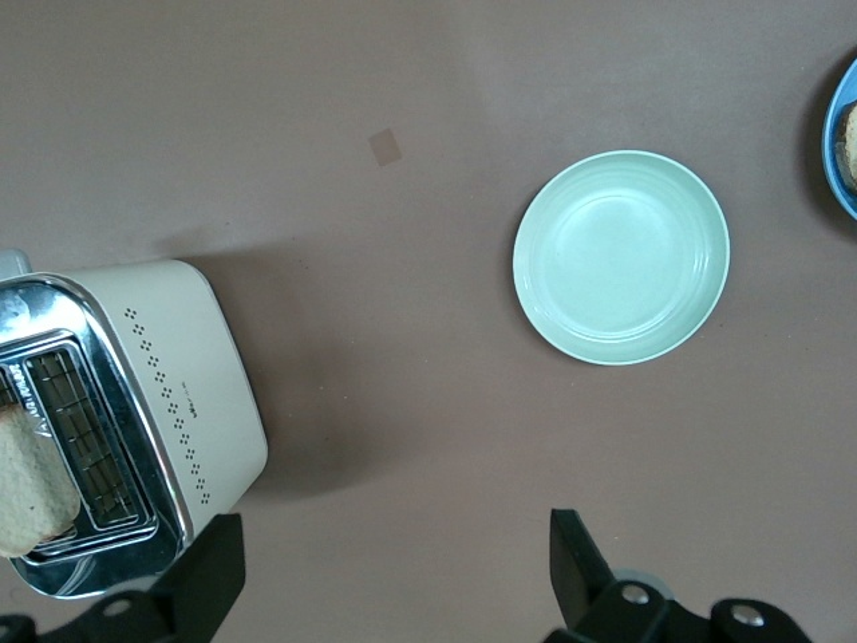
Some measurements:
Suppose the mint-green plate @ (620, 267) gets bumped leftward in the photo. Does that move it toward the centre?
Yes
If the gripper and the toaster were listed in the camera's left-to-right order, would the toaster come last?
No
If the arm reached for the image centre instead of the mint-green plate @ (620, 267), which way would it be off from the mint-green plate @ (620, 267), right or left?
Left
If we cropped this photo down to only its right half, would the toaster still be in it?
No
